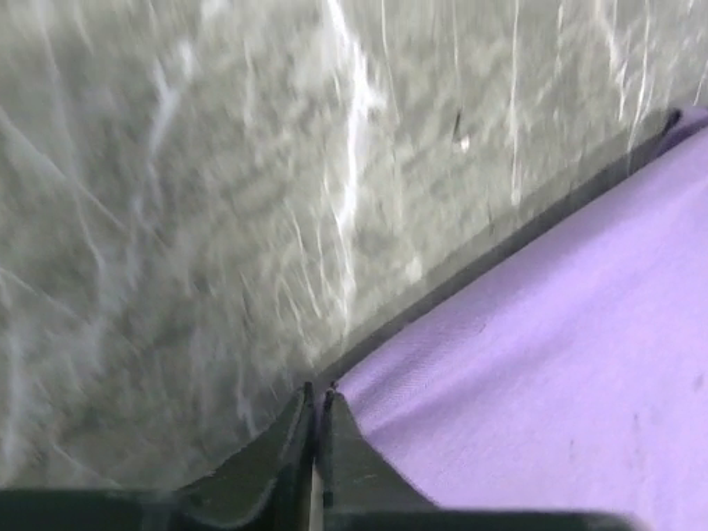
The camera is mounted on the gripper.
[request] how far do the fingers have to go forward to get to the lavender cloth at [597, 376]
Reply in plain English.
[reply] Along the gripper's pointing direction, the lavender cloth at [597, 376] lies ahead of the fingertips by 52 millimetres.
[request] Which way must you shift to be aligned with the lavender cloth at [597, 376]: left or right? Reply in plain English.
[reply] Compared with the jaws, the lavender cloth at [597, 376] is off to the right.
